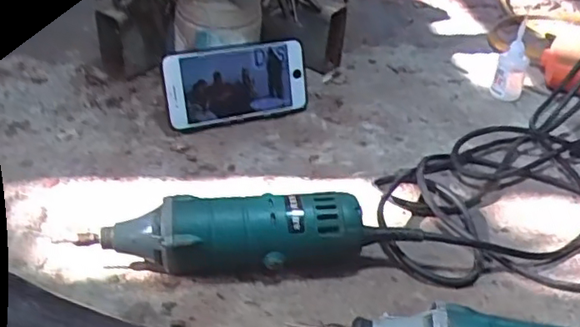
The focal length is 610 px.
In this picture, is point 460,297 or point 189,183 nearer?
point 460,297

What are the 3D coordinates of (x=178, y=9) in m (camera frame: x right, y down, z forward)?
(-0.121, -0.167, 0.663)

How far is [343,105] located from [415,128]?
0.09m

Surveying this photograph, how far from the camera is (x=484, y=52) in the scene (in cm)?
84.1

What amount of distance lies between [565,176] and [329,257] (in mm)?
298

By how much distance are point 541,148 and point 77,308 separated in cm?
49.4

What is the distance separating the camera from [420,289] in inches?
18.31

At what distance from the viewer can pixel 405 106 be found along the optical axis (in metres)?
0.72

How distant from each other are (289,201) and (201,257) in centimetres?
7.8

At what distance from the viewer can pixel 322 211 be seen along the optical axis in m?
0.45

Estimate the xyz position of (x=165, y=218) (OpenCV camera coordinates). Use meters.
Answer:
(-0.090, 0.040, 0.440)

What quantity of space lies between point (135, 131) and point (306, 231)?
0.27 m

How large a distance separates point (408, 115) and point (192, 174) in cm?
26.8

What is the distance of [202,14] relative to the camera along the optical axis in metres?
0.65

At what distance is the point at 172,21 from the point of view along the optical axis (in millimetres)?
681

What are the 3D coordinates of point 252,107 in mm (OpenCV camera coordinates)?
(-40, -61, 662)

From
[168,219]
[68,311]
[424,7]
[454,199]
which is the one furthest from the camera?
[424,7]

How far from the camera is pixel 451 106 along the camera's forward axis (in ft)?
2.42

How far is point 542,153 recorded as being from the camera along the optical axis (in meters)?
0.65

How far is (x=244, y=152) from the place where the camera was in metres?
0.61

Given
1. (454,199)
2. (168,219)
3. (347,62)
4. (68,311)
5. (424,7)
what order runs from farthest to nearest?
(424,7) > (347,62) > (454,199) > (168,219) > (68,311)

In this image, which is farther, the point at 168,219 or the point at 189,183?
the point at 189,183
